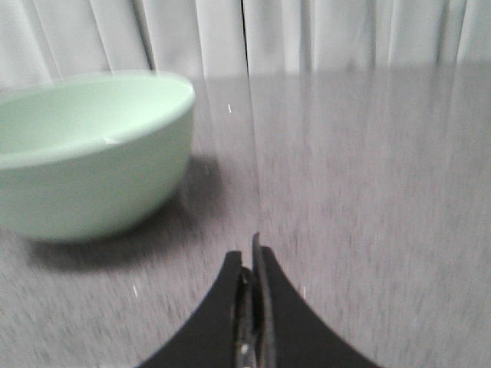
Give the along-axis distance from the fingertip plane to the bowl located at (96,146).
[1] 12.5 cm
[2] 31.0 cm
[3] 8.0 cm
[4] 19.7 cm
[1]
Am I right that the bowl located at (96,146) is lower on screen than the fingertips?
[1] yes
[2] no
[2]
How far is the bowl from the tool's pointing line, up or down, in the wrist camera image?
up by 0.6 cm
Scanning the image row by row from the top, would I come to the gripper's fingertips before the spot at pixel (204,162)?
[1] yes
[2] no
[2]
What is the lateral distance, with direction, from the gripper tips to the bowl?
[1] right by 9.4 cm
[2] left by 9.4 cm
[2]
